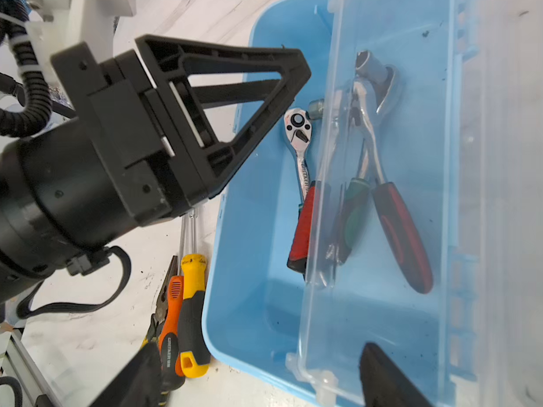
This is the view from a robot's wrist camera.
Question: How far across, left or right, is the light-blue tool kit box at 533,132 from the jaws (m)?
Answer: 0.18 meters right.

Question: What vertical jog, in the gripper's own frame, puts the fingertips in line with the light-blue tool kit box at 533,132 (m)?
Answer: 0.04 meters up.

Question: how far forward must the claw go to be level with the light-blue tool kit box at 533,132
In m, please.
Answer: 0.12 meters.

